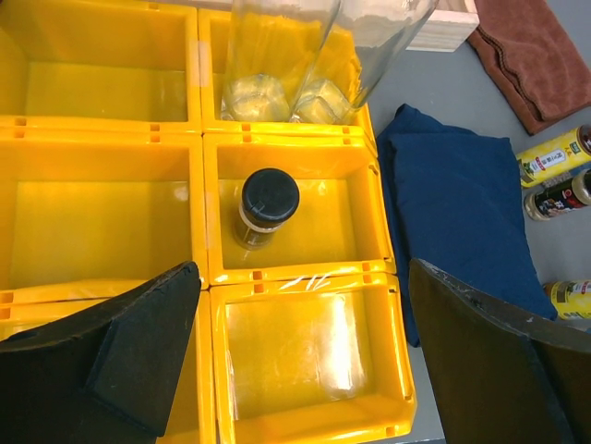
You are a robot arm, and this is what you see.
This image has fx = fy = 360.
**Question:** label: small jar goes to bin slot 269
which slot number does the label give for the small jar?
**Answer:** slot 269

**Question:** How far is the yellow bins @ column 305, row 370 beyond the dark black-capped bottle @ column 268, row 204 as seen from the camera? Roughly is fine. Answer in a sentence.
**Answer:** I'd say 8 centimetres.

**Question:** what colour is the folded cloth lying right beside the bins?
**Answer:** dark navy blue

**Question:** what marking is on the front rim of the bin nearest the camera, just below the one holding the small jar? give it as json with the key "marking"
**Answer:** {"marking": "a few short whitish streaks"}

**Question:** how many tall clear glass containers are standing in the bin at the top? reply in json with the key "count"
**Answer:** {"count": 2}

